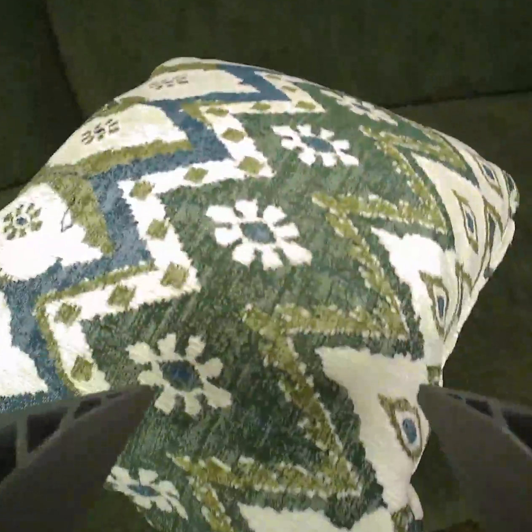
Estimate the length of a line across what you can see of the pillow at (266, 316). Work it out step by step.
True size ≈ 33.3 cm
Edge pixels: (137, 507), (402, 117)
Size in the image = √((402 - 137)² + (507 - 117)²) = 472 px
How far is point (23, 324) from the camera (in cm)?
22.5
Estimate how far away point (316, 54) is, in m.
0.58
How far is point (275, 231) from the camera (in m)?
0.23
